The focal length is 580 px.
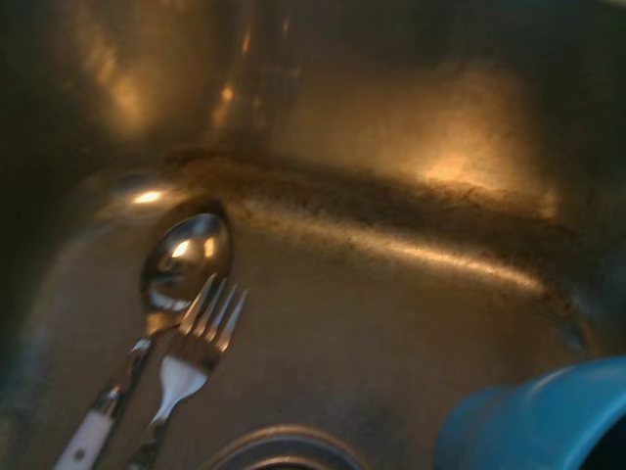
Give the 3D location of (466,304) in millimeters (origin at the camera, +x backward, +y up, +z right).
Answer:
(-342, -38, 84)

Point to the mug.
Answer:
(549, 420)

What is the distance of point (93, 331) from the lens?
327mm

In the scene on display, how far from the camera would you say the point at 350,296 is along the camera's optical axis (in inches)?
13.34

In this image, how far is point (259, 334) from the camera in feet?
1.078

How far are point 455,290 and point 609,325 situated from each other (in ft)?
0.280

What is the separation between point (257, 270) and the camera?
33.8 centimetres

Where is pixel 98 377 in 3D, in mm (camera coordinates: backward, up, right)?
(-320, -75, -121)

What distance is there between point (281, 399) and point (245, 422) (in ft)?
0.072

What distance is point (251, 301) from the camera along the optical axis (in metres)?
0.333

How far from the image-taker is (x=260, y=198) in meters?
0.351

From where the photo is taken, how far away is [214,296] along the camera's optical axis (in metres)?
0.332

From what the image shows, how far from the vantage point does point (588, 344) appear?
33.6 centimetres

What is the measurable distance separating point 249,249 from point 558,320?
184 mm
